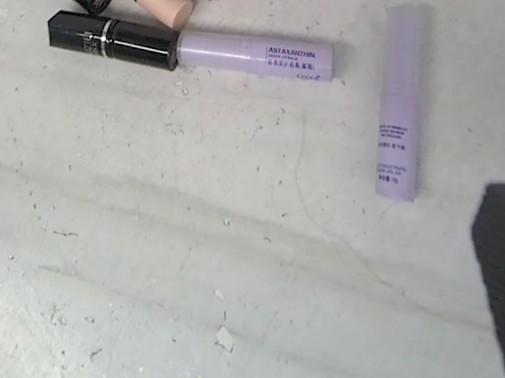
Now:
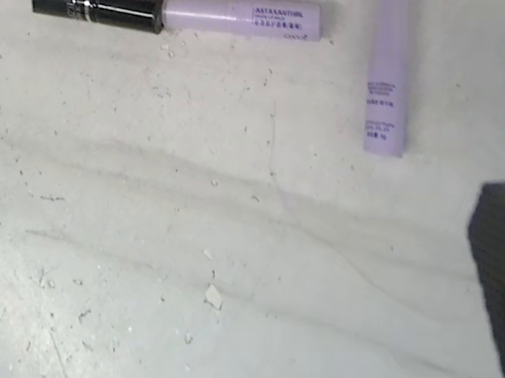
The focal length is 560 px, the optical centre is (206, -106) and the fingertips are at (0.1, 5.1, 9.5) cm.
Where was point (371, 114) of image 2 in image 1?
[383, 157]
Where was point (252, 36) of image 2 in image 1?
[265, 75]
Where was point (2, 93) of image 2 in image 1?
[17, 126]
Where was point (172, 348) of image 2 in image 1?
out of view
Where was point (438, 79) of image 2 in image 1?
[450, 123]
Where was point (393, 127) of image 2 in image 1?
[405, 171]
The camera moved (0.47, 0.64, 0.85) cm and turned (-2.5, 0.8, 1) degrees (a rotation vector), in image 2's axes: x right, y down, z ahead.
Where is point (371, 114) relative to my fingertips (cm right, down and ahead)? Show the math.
In image 1: (383, 157)
Lens distortion: small, but non-square pixels can throw off triangulation
Estimated depth: about 26.0 cm
Right of the camera: about 7.7 cm
Down from the camera: about 9.6 cm
Offset = (right, down, depth) - fingertips = (7.7, 9.6, 26.0) - (0.1, 5.1, 9.5) = (7.6, 4.5, 16.5) cm
If I closed now, would that point be between the fingertips? no
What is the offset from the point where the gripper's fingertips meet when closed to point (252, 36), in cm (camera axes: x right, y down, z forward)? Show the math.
In image 1: (265, 75)
Lens distortion: small, but non-square pixels can throw off triangulation
Estimated depth: about 28.6 cm
Right of the camera: about 2.4 cm
Down from the camera: about 6.8 cm
Offset = (right, down, depth) - fingertips = (2.4, 6.8, 28.6) - (0.1, 5.1, 9.5) = (2.3, 1.7, 19.1) cm
If I closed now, would that point be between the fingertips? no
